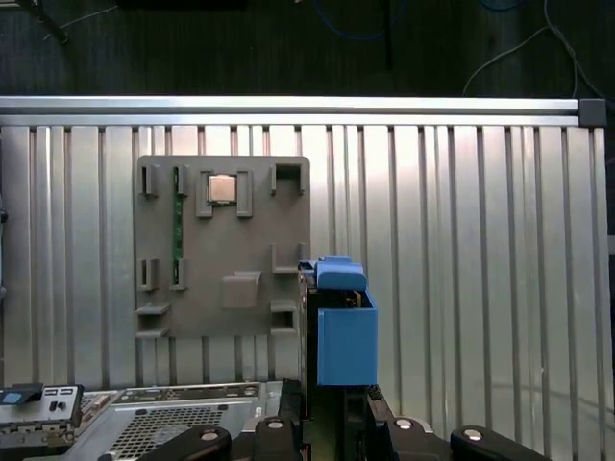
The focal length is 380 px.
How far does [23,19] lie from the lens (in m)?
1.23

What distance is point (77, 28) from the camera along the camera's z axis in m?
1.24

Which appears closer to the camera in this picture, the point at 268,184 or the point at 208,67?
the point at 268,184

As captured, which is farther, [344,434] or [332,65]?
[332,65]

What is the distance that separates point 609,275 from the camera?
0.54 meters

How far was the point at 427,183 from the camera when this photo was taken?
48.6 centimetres

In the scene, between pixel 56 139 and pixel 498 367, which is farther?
pixel 498 367

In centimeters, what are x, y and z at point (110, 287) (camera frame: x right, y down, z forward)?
(-23.6, 6.3, 45.1)

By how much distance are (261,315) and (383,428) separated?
0.36 m

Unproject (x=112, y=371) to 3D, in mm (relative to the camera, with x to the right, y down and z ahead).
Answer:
(-233, 163, 450)

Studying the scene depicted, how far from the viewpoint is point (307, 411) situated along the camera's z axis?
0.13m

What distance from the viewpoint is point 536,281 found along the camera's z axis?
49.6 centimetres

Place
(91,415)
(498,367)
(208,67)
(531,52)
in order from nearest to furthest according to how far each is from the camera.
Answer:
1. (91,415)
2. (498,367)
3. (208,67)
4. (531,52)

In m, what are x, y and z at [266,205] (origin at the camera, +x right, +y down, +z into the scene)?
(-0.050, -0.036, 0.461)

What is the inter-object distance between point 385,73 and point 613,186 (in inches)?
35.92

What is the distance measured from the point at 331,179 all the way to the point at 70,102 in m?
0.33

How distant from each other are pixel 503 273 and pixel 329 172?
262 mm

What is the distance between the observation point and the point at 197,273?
45.3 centimetres

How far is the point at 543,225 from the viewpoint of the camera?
49.8 cm

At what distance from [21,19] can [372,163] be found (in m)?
1.40

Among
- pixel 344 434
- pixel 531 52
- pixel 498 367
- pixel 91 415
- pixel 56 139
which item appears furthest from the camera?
pixel 531 52

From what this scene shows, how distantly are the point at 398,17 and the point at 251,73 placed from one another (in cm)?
55.5

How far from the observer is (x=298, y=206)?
466 millimetres
